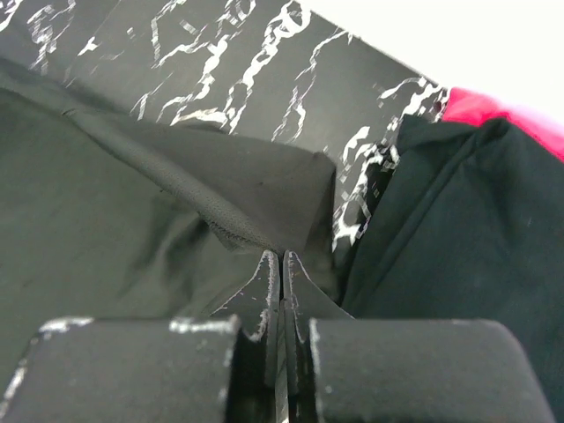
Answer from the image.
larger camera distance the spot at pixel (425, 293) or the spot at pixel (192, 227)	spot at pixel (192, 227)
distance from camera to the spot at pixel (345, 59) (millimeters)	296
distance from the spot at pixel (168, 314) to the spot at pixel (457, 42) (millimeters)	297
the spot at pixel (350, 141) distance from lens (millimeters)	288
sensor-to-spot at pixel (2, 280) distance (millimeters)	254
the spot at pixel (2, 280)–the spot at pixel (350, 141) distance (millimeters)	289
